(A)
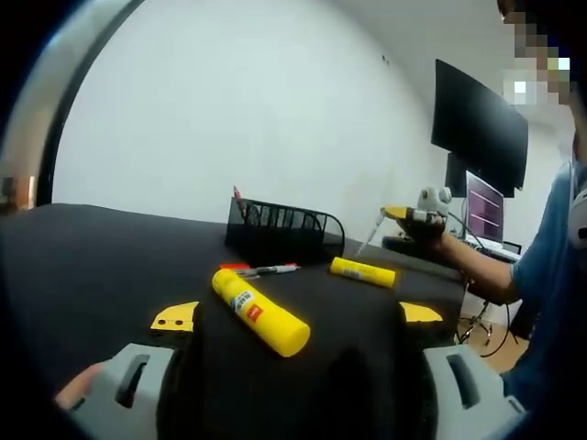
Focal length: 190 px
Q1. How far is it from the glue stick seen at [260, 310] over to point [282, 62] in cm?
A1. 93.5 cm.

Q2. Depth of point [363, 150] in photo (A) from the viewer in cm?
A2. 105.4 cm.

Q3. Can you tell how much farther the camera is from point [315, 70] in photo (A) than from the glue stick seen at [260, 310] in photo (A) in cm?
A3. 64.0 cm.

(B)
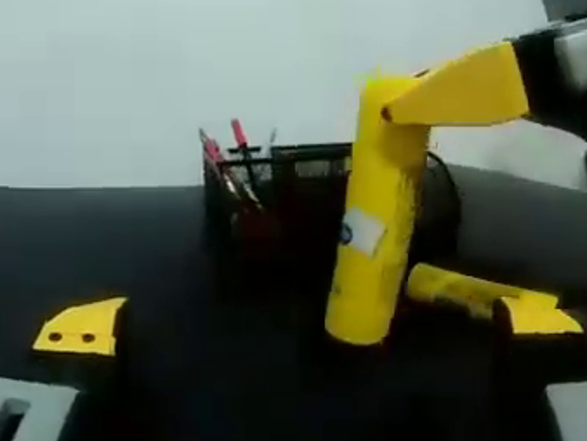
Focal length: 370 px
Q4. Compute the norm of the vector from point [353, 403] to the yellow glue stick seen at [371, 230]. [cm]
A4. 10.2 cm.

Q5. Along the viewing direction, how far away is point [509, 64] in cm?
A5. 9.9 cm.

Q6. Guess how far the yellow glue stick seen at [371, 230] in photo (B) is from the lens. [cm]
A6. 13.3 cm.

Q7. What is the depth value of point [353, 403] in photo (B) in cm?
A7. 17.4 cm.

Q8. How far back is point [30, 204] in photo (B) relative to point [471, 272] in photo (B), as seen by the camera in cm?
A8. 17.8 cm.

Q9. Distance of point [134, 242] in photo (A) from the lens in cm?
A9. 24.5 cm.

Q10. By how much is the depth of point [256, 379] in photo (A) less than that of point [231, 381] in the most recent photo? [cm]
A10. 10.6 cm.

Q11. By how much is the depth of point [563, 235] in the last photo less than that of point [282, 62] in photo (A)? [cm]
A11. 30.3 cm.

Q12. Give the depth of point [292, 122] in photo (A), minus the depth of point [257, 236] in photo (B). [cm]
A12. 40.1 cm.

